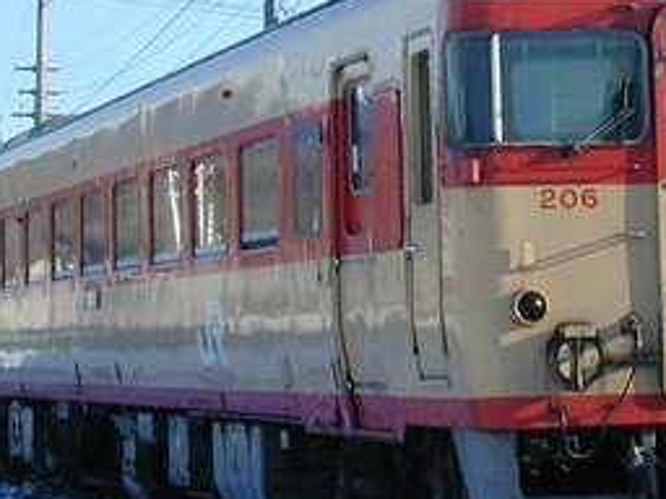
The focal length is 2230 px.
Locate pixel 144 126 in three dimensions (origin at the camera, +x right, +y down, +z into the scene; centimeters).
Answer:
(-131, -86, 1572)

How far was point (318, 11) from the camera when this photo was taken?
40.2 feet

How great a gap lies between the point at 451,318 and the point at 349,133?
1.79 m

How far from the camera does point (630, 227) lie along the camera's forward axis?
1002 centimetres

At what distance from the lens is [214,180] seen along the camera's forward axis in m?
14.0

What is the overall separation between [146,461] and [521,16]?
806 cm

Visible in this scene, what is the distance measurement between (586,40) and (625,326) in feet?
4.34

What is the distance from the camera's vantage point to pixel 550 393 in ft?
32.5

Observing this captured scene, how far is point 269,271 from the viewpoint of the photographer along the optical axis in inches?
507

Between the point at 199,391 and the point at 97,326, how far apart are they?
264 cm

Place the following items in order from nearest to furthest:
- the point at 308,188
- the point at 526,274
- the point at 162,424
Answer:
the point at 526,274
the point at 308,188
the point at 162,424

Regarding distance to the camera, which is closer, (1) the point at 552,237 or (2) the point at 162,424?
(1) the point at 552,237

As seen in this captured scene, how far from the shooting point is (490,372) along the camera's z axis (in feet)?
32.5

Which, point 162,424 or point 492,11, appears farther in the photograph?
point 162,424

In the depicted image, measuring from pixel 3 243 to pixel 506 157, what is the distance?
1155 centimetres

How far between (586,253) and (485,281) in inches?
18.8

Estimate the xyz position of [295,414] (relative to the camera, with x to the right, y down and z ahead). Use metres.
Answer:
(-0.21, 0.92, 12.59)

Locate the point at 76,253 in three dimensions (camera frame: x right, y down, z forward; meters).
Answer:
(-2.02, 0.03, 17.91)

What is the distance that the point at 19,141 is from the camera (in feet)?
69.7

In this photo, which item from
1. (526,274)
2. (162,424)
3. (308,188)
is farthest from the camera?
(162,424)

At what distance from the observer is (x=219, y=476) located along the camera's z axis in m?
14.7

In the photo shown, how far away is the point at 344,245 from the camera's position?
11.6 metres
